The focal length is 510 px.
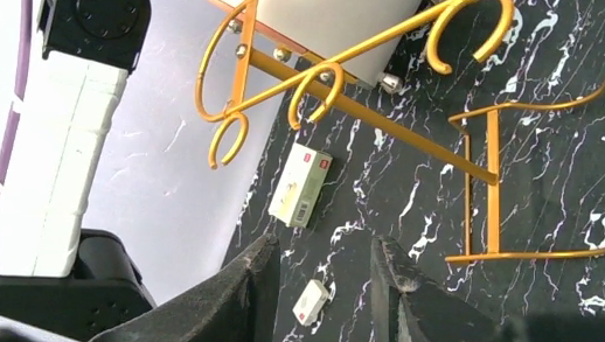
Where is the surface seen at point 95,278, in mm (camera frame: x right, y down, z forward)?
(-165, 86, 418)

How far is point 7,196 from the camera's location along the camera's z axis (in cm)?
37.2

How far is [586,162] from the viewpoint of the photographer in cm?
45.1

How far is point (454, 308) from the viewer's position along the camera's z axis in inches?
3.36

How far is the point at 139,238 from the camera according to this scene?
0.841 meters

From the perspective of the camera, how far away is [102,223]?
0.803m

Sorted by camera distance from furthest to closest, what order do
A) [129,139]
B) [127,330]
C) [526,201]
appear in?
[129,139], [526,201], [127,330]

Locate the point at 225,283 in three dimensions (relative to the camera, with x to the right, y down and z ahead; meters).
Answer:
(-0.015, 0.023, 0.104)

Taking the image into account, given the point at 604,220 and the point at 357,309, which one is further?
the point at 357,309

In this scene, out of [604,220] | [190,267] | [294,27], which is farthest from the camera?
[190,267]

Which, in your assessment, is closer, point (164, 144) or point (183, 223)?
point (164, 144)

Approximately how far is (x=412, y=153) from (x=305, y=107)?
25.3cm

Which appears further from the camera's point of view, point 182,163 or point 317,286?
point 182,163

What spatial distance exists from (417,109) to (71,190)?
41.2cm

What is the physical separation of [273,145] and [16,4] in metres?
0.401

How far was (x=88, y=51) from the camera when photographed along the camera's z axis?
13.85 inches

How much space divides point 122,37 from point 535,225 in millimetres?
395

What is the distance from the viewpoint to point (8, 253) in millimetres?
383

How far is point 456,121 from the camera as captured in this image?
0.568 m

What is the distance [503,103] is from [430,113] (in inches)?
3.99

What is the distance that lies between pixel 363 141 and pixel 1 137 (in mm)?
481

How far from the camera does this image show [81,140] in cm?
37.1

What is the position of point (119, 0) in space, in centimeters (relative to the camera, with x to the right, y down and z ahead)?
(-11.9, -11.2, 34.8)
